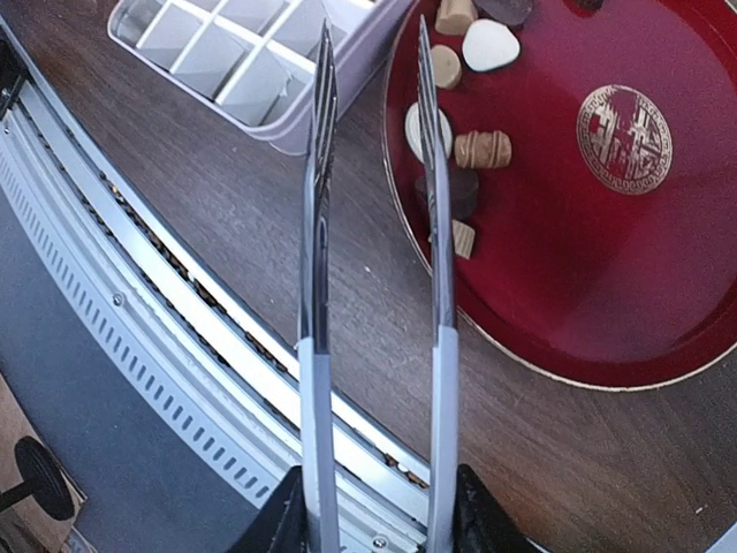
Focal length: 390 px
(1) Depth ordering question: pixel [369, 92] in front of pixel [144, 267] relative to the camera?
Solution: yes
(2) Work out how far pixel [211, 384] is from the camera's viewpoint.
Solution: ~0.257 meters
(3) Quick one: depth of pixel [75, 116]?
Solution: ~0.269 meters
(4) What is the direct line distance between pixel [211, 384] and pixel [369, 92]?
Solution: ~0.225 meters
